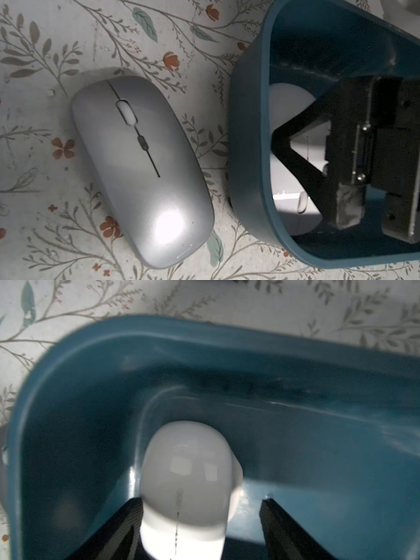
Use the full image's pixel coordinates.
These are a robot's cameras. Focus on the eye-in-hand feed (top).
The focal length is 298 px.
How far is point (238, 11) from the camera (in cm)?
23.7
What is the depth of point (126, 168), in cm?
16.3
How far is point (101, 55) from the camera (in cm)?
18.4
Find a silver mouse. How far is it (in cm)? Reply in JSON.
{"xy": [141, 171], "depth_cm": 16.6}
